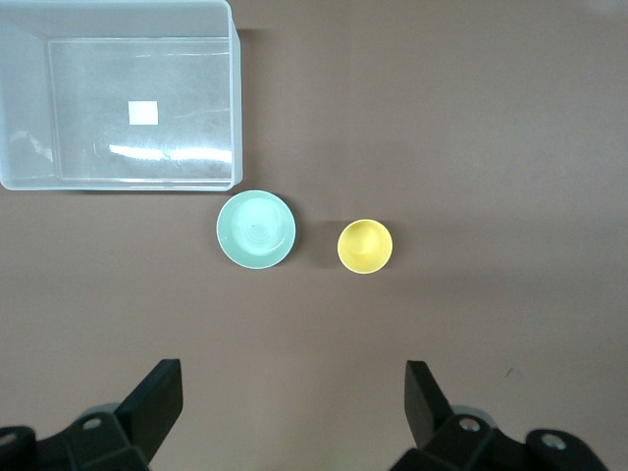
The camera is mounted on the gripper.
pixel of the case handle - Not in frame.
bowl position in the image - (255, 229)
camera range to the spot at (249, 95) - 59 cm.
